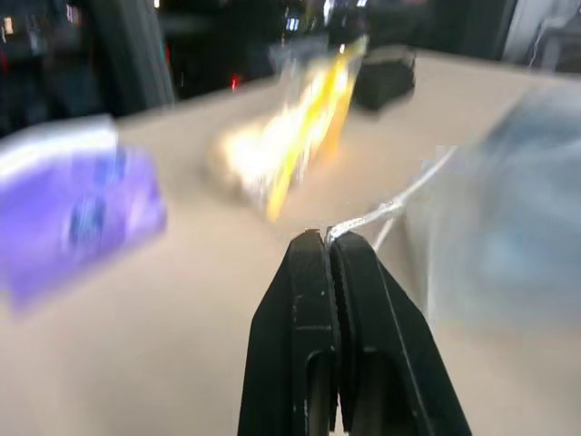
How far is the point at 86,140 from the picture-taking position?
259 mm

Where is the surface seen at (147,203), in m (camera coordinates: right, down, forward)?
(-0.104, -0.011, 0.260)

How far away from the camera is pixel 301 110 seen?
0.340 meters

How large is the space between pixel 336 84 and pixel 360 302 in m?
0.323

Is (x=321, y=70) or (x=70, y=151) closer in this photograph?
(x=70, y=151)

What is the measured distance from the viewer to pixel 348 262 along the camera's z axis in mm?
76

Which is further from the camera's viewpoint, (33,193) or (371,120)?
(371,120)

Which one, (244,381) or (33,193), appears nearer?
(244,381)

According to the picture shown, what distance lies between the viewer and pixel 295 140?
1.065 ft

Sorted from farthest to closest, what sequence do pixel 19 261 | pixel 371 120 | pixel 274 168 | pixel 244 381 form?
pixel 371 120 → pixel 274 168 → pixel 19 261 → pixel 244 381

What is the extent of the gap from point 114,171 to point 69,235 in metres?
0.053

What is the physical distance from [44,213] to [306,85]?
25.3 cm

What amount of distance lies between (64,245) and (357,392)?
22.4 cm

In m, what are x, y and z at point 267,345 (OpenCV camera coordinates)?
(-0.004, 0.022, 0.062)

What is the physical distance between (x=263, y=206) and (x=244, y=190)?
22 mm

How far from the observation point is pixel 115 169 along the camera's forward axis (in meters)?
0.251

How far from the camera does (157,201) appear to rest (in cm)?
26.7

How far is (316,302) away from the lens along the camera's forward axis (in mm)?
65

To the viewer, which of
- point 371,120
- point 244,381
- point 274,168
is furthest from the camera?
point 371,120

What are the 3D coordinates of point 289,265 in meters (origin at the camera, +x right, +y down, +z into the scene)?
(0.000, 0.010, 0.075)

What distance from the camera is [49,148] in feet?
0.787

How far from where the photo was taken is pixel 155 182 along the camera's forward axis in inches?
10.51

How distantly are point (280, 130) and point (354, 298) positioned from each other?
0.273 metres
